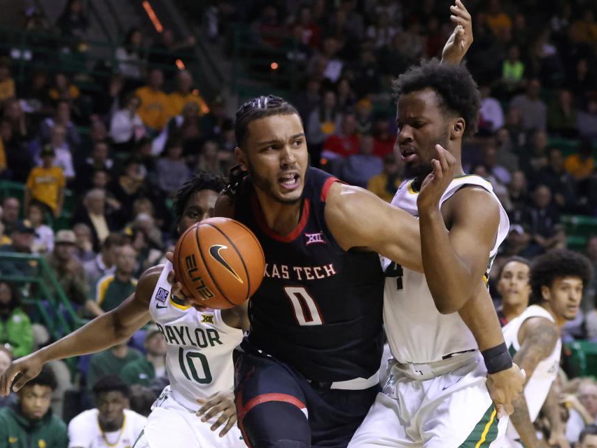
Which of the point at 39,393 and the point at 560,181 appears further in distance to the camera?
the point at 560,181

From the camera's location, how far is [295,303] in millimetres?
7830

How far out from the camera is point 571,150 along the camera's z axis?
1173 inches

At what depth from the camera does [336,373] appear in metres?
8.00

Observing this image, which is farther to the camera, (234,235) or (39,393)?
(39,393)

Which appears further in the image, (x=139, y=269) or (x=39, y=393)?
(x=139, y=269)

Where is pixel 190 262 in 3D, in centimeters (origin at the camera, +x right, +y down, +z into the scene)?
(-43, 15, 775)

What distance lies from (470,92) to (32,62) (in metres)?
17.6

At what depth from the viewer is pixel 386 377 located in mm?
8437

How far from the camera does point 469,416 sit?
25.1 ft

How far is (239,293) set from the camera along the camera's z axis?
300 inches

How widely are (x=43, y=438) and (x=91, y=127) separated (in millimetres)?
10044

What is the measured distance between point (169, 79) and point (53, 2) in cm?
249

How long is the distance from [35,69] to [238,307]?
15.1 m

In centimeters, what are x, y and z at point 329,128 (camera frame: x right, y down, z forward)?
(42, -131, 2677)

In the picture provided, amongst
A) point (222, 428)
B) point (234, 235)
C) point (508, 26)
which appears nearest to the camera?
point (234, 235)

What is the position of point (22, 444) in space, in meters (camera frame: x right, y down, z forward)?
(-2.06, 1.64, 14.56)

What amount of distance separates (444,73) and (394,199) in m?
0.67

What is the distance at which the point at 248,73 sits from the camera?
97.3 ft

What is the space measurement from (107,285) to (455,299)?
11.6 metres

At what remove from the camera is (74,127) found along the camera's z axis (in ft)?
76.8

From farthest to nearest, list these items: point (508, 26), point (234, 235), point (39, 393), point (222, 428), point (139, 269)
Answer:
1. point (508, 26)
2. point (139, 269)
3. point (39, 393)
4. point (222, 428)
5. point (234, 235)

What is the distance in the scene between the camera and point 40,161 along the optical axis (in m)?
21.9
